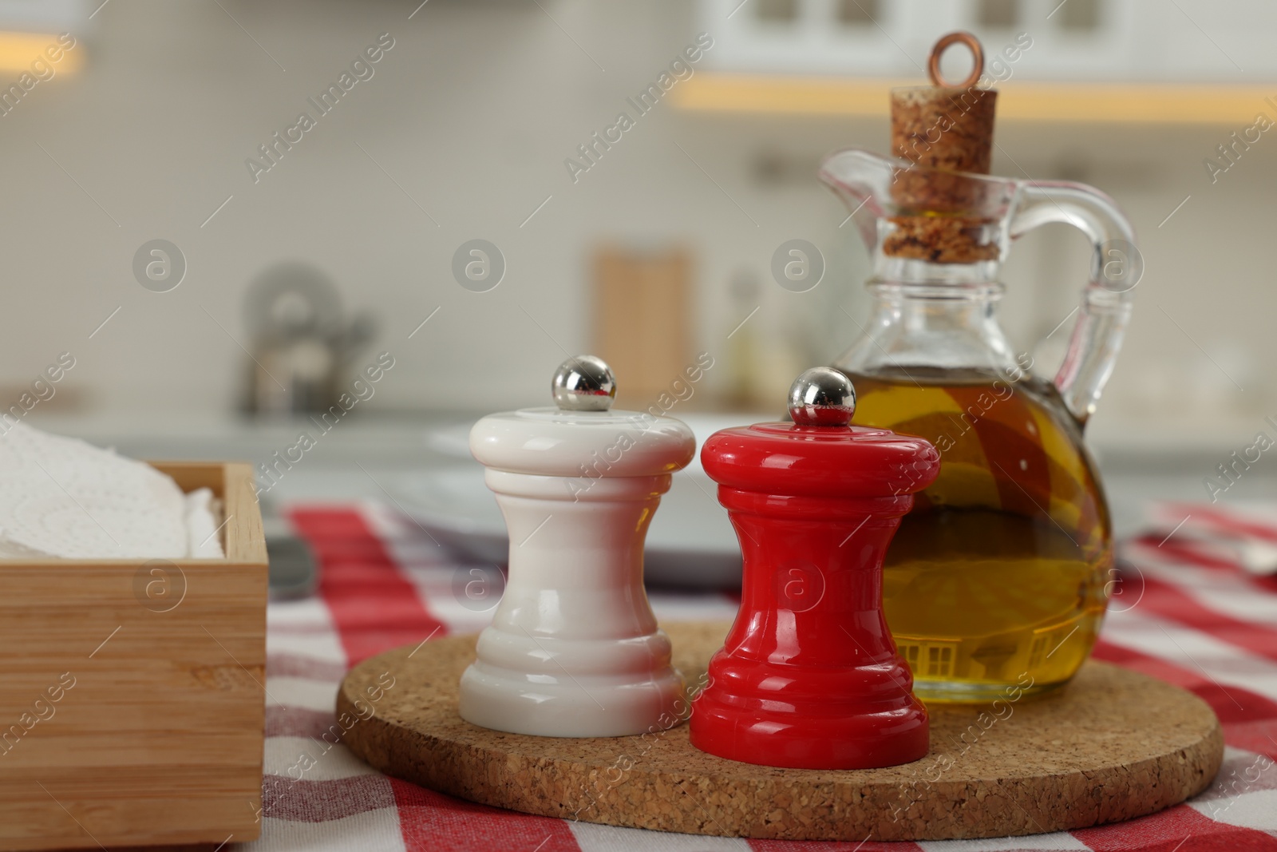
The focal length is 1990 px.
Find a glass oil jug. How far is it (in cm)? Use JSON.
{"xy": [986, 423], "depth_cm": 48.9}
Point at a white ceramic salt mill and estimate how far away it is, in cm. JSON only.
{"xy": [575, 564], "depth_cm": 45.9}
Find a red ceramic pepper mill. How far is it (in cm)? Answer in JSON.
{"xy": [814, 589], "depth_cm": 43.8}
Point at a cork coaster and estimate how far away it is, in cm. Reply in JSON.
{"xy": [714, 796], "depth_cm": 41.9}
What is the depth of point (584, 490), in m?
0.452
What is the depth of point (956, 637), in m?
0.483
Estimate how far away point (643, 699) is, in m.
0.458
